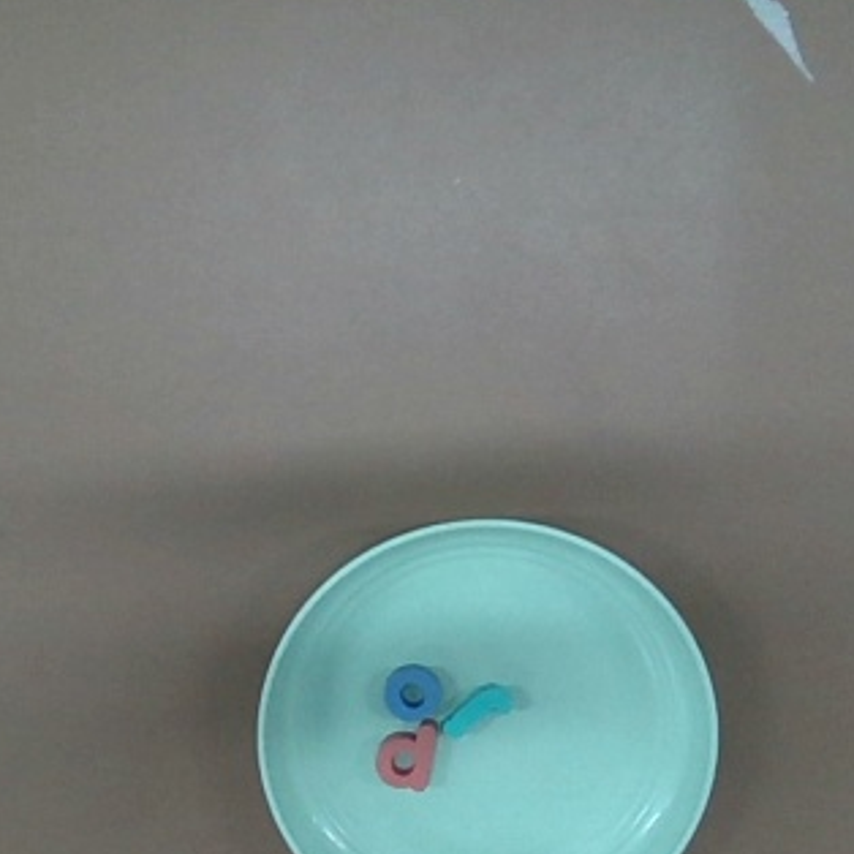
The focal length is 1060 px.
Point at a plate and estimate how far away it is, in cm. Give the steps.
Pixel: (569, 792)
Edge pixels: (259, 735), (716, 735)
Span in the image = 716 - 259 = 457 px
True span: about 19.6 cm
Distance = focal length * true span / span in the image = 1060 * 19.6 / 457 = 45.5 cm
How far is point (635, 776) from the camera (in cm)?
47.0
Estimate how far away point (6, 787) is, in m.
0.492
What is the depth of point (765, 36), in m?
0.429
